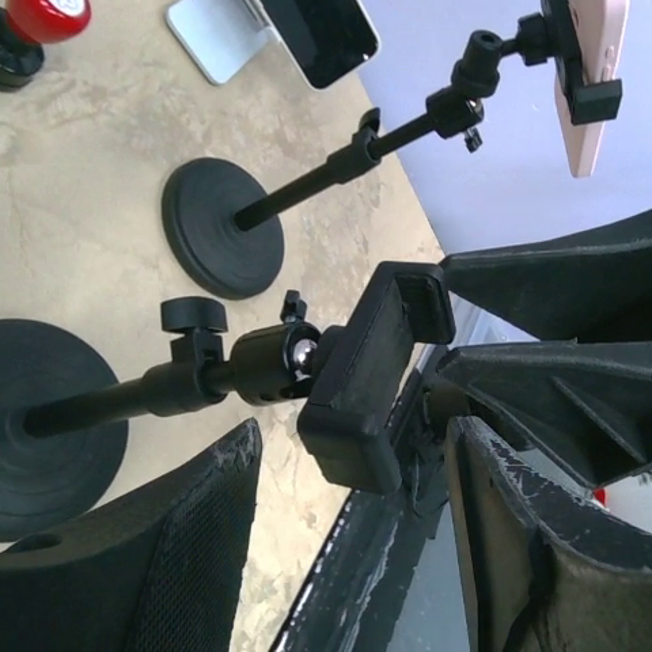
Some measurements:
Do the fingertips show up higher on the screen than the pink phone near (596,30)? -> no
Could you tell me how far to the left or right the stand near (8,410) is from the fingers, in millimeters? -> left 180
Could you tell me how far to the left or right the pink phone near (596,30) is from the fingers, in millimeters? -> right 101
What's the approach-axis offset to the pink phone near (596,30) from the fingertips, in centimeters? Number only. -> 20.2
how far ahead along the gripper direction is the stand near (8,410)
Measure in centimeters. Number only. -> 8.0
